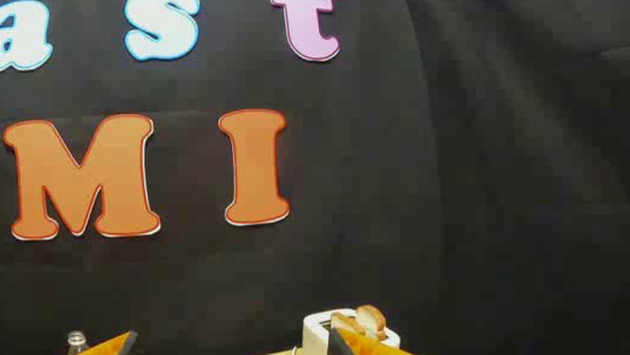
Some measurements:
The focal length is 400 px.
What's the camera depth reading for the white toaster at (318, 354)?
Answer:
25 inches
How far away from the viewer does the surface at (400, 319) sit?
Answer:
39 inches
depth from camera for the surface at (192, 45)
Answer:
33 inches
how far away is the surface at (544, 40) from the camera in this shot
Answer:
31 inches
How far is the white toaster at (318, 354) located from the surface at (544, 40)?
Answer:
37 inches
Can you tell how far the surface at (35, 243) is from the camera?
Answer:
26 inches
